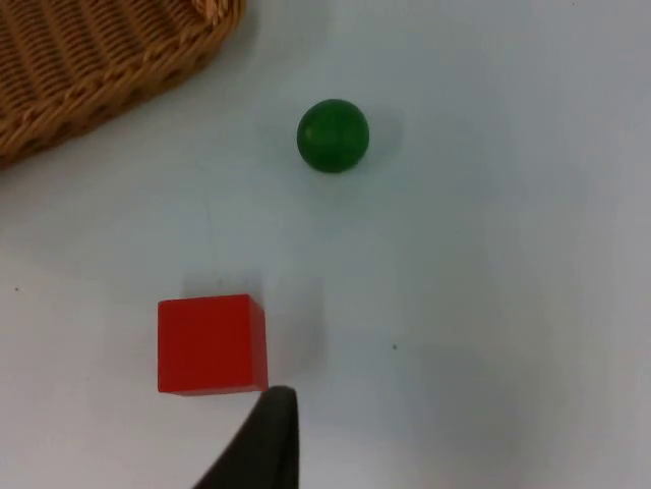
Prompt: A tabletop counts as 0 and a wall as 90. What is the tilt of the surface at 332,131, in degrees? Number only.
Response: 13

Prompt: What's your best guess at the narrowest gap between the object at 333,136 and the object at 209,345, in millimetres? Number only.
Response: 90

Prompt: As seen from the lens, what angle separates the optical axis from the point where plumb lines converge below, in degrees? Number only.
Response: 18

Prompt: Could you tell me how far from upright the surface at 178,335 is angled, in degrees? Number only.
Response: 88

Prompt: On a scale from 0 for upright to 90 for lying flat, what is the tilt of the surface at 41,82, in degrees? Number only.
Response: 89

